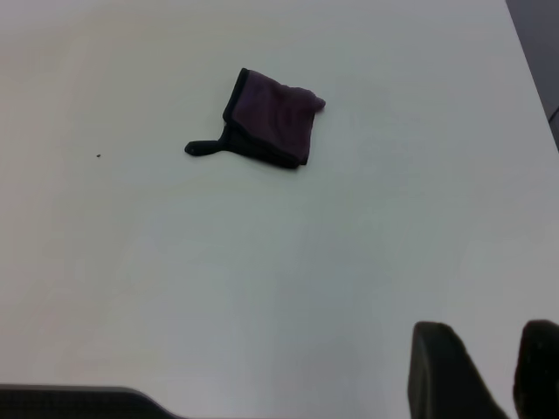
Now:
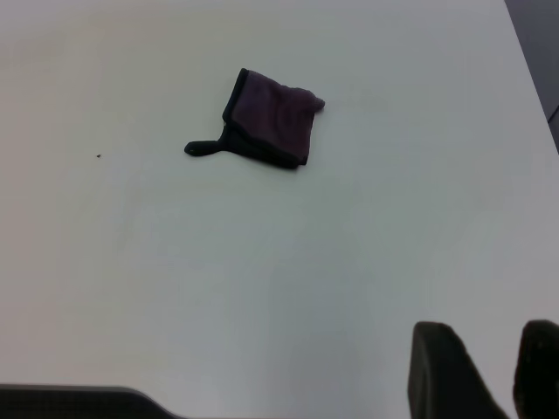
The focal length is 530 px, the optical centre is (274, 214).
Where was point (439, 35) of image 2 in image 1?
[440, 35]
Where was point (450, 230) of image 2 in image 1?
[450, 230]
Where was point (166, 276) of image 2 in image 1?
[166, 276]
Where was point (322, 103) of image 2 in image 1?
[323, 103]
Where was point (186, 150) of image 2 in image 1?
[186, 150]
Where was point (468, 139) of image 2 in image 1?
[469, 139]
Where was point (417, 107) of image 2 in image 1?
[418, 107]
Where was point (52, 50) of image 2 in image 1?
[53, 49]
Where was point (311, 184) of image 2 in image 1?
[311, 184]
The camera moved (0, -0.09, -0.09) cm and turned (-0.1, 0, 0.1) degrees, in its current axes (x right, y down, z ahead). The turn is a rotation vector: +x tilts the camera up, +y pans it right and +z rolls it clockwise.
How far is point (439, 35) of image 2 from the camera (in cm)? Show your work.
In image 1: (440, 35)
Lens distortion: small
Corrected for the turn = (440, 35) rotated by (0.1, 0, -0.1) degrees = (440, 34)
Disparity in x = 440 − 439 = 1 px, too small to triangulate
Depth by eye ≈ 71.4 cm
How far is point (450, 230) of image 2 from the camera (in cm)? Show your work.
In image 1: (450, 230)
Lens distortion: small
Corrected for the turn = (450, 230) rotated by (0.1, 0, -0.1) degrees = (450, 229)
Disparity in y = 229 − 230 = -1 px, too small to triangulate
Depth by eye ≈ 55.2 cm
